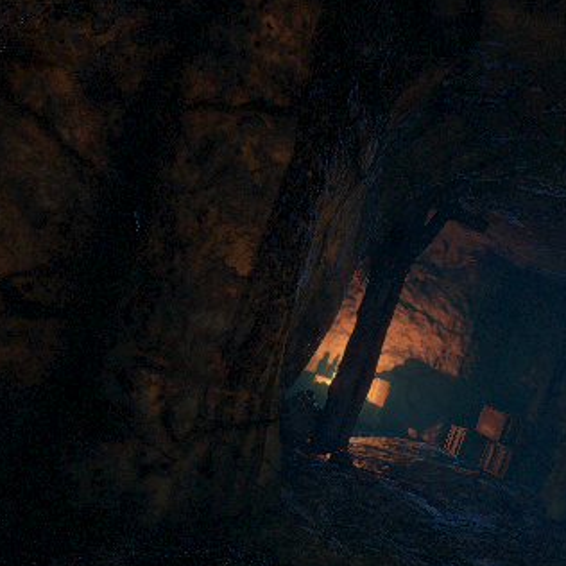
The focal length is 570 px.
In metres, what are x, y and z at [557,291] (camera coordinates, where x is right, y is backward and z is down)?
(6.43, -12.65, 0.20)

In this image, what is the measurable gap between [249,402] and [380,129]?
2842 millimetres

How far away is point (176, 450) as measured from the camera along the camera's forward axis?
160 inches

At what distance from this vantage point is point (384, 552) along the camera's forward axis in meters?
4.67

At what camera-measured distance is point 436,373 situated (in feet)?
42.2

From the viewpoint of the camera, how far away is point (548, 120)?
5854 mm

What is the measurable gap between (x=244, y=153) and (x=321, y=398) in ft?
28.7

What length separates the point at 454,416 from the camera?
41.0 ft

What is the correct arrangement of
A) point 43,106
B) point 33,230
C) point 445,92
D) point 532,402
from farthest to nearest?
1. point 532,402
2. point 445,92
3. point 33,230
4. point 43,106

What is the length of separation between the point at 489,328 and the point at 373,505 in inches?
310

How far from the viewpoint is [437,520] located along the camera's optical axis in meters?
6.38

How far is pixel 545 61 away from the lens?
4.93 meters

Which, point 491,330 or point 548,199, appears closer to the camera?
point 548,199

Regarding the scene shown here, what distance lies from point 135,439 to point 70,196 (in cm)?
170

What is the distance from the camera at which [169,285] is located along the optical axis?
4.07 metres

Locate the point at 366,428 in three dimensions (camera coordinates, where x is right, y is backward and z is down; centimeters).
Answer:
(185, -1207, 322)

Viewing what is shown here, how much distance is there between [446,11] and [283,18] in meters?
1.50

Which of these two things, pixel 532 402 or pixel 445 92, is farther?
pixel 532 402

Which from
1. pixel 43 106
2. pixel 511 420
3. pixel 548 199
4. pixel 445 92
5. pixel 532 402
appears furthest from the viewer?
pixel 532 402

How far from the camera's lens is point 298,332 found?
262 inches

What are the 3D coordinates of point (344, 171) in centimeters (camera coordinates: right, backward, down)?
(57, -512, -94)

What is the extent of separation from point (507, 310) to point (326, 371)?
14.9 feet

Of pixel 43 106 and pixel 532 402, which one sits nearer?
pixel 43 106
